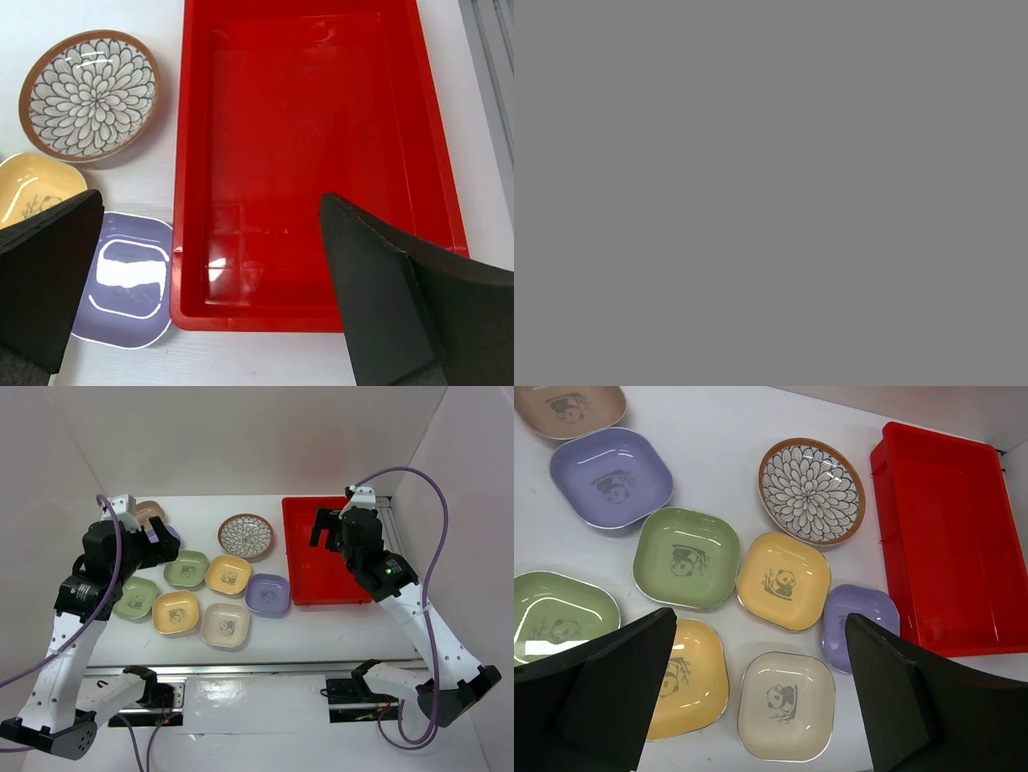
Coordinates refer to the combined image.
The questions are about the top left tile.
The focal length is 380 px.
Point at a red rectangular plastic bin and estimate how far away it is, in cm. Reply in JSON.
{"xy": [312, 116], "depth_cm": 50.3}
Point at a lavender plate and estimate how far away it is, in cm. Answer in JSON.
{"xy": [131, 273], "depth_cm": 46.3}
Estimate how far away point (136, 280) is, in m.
0.459
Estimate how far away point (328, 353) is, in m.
0.410
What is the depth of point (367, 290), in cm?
9.9
